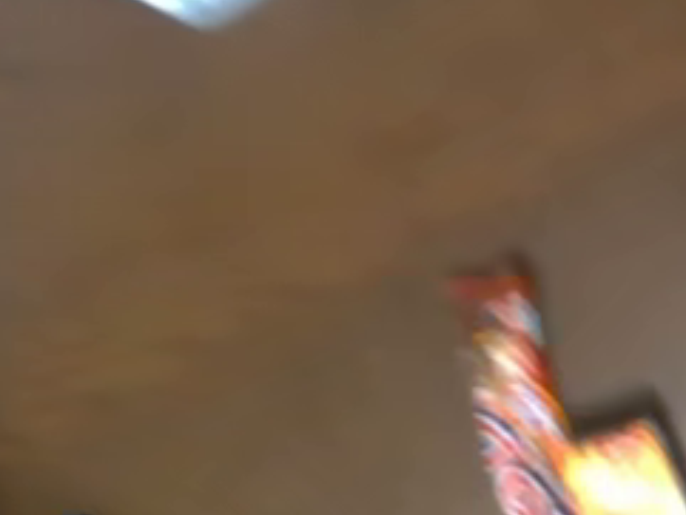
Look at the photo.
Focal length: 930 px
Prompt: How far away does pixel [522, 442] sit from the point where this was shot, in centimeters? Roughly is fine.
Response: Around 49 centimeters.

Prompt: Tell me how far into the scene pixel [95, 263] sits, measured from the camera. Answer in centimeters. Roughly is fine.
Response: Around 66 centimeters.

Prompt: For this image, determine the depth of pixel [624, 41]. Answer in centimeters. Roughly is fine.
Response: Around 46 centimeters.

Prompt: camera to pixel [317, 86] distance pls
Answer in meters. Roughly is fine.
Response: Around 0.56 meters.

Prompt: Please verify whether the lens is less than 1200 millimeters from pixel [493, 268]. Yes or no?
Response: Yes.

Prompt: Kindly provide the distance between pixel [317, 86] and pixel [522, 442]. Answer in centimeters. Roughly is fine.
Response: Around 24 centimeters.

